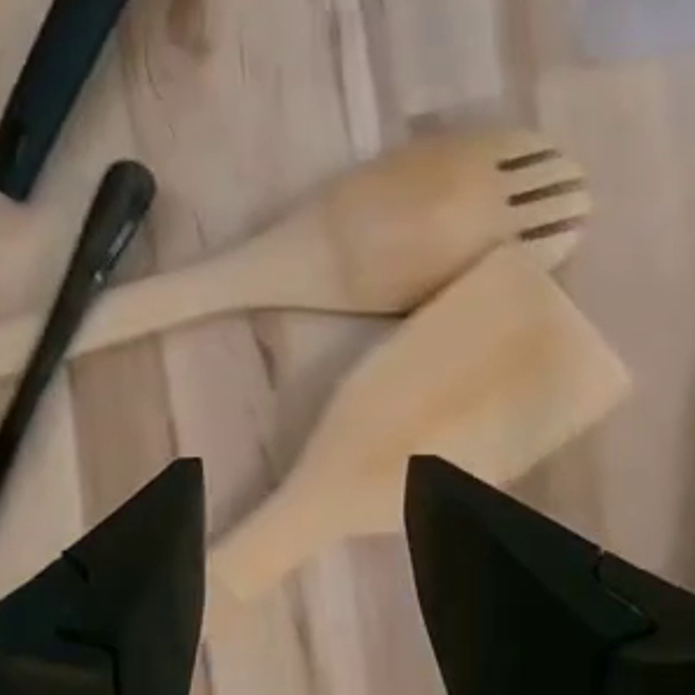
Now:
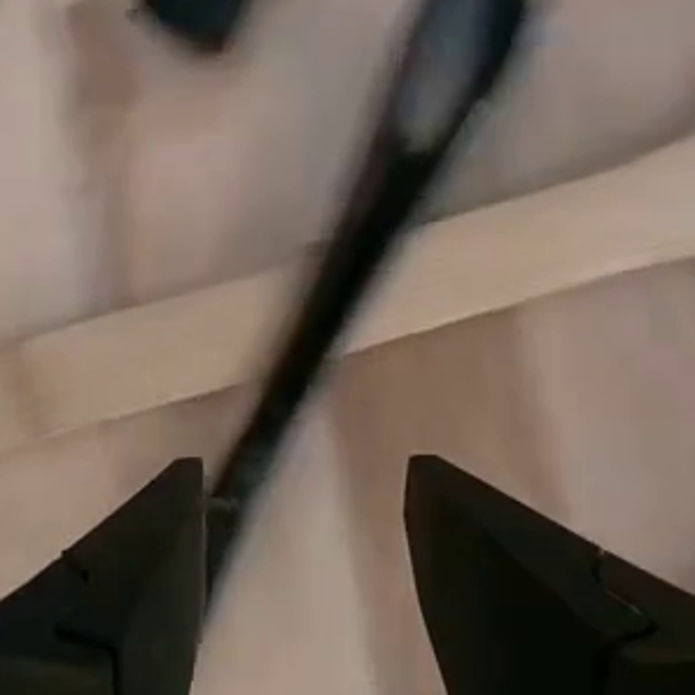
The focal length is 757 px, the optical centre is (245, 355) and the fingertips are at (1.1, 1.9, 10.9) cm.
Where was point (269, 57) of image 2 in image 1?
[49, 204]
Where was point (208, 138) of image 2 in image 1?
[20, 242]
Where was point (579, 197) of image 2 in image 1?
[183, 276]
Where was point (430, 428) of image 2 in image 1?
[120, 397]
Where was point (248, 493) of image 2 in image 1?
[20, 430]
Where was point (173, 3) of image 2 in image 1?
out of view
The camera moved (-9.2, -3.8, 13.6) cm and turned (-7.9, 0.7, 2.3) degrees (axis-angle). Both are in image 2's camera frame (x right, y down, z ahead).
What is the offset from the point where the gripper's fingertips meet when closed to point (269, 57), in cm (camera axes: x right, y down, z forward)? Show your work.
Match in image 1: (49, 204)
Lens distortion: small
With the camera's turn undone = (49, 204) rotated by (7.9, -0.7, -2.3) degrees = (23, 100)
Shift in x = 23 - 269 = -246 px
Pixels from centre = 23 - 245 = -222 px
Depth = (focal length * move right - pixels from centre * move ahead) / shift = (757 * (-9.2) - (-222) * 13.6) / (-246) = (-6964.4 - (-3019.2)) / (-246) = -3945.2 / (-246) = 16.0 cm
Right of the camera = (x - centre x) * depth / focal length = (269 - 245) * 16.0 / 757 = 0.5 cm
Down from the camera = (y - centre y) * depth / focal length = (57 - 355) * 16.0 / 757 = -6.3 cm
Offset = (right, down, depth) - fingertips = (0.5, -6.3, 16.0) - (1.1, 1.9, 10.9) = (-0.6, -8.2, 5.1) cm
Between the fingers? no
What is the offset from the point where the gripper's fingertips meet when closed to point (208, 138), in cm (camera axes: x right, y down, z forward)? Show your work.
Match in image 1: (20, 242)
Lens distortion: small
With the camera's turn undone = (20, 242) rotated by (7.9, -0.7, -2.3) degrees = (-4, 141)
Shift in x = -4 - 208 = -212 px
Pixels from centre = -4 - 245 = -249 px
Depth = (focal length * move right - pixels from centre * move ahead) / shift = (757 * (-9.2) - (-249) * 13.6) / (-212) = (-6964.4 - (-3386.4)) / (-212) = -3578 / (-212) = 16.9 cm
Right of the camera = (x - centre x) * depth / focal length = (208 - 245) * 16.9 / 757 = -0.8 cm
Down from the camera = (y - centre y) * depth / focal length = (138 - 355) * 16.9 / 757 = -4.8 cm
Offset = (right, down, depth) - fingertips = (-0.8, -4.8, 16.9) - (1.1, 1.9, 10.9) = (-1.9, -6.7, 6.0) cm
Between the fingers? no
